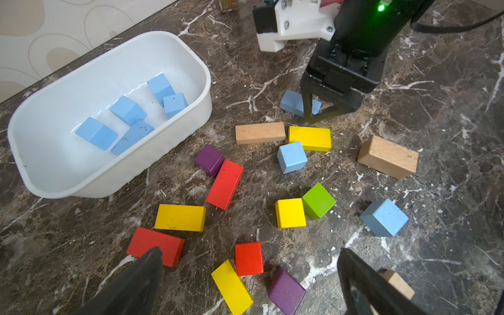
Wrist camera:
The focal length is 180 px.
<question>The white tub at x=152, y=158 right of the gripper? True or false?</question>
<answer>False</answer>
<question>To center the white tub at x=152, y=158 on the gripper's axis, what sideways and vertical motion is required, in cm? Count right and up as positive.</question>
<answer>[-13.6, -2.6]</answer>
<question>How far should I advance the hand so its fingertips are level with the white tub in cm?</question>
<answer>15.7</answer>
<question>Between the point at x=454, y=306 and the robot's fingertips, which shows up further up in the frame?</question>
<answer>The robot's fingertips</answer>
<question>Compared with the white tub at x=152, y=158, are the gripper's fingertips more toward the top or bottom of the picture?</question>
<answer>Bottom</answer>
